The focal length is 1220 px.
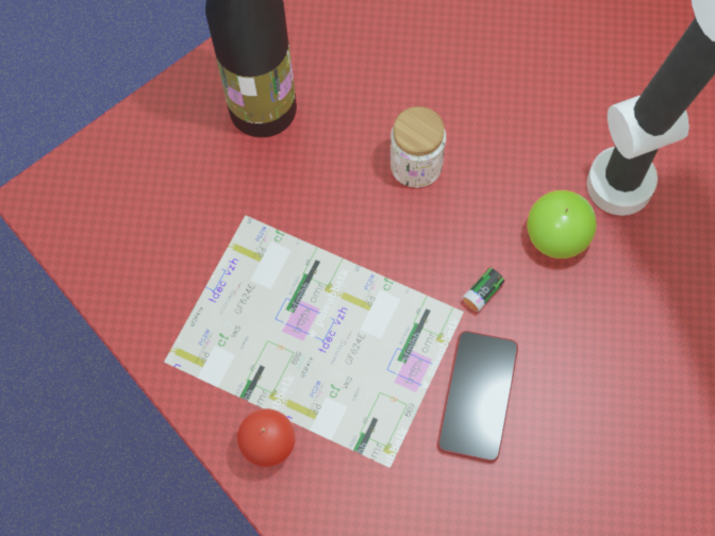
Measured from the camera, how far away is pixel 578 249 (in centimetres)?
144.5

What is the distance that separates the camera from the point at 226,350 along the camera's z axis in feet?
4.78

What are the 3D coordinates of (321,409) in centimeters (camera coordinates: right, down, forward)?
(-4.2, 16.7, 142.9)

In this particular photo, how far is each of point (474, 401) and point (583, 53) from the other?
49.7cm

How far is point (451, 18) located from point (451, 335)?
0.44m

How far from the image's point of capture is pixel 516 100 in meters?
1.57

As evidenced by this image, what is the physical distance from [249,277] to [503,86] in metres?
0.42

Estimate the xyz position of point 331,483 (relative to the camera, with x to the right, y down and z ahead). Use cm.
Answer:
(-3.0, 24.8, 139.8)

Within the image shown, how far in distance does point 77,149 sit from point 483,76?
0.53 meters

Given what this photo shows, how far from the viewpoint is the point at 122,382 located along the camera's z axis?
224.5 cm

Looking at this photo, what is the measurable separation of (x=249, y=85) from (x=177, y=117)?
0.17 m

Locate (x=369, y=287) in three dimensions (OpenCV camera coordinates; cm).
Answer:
(1.5, 2.4, 148.2)

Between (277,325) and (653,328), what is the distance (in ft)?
1.49

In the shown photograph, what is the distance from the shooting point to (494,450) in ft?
4.59

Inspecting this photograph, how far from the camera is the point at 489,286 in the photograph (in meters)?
1.45

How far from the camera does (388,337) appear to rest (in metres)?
1.46

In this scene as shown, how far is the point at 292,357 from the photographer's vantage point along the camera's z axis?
145.2 cm

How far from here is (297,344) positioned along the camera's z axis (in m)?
1.46
